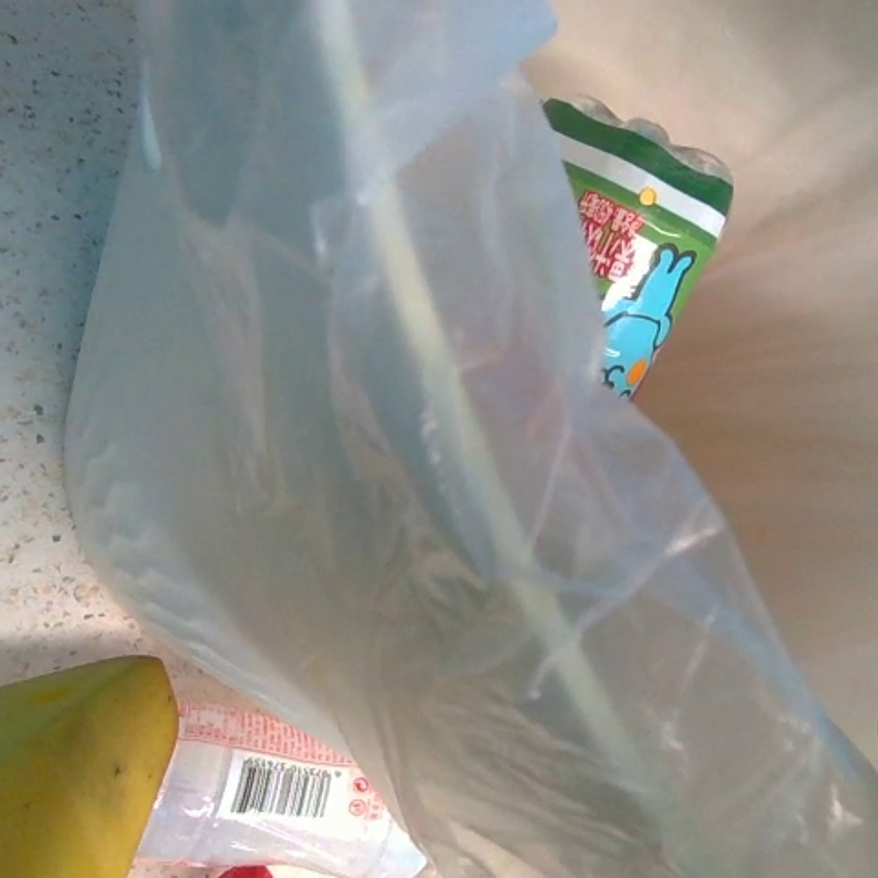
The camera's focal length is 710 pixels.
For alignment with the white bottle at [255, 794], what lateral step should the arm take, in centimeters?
It's 9.7 cm left.
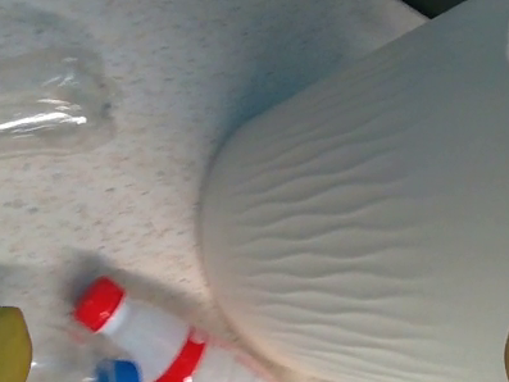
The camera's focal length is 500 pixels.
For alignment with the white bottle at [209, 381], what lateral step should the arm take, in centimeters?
It's 3.3 cm left.
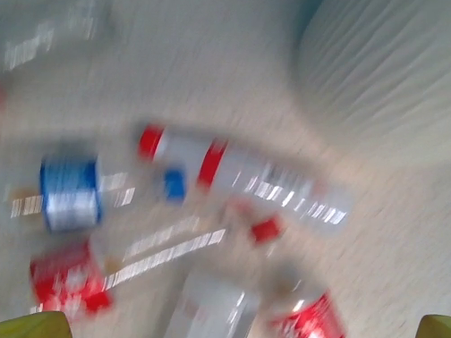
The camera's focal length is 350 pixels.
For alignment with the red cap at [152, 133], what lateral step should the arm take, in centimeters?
It's 8.4 cm left.
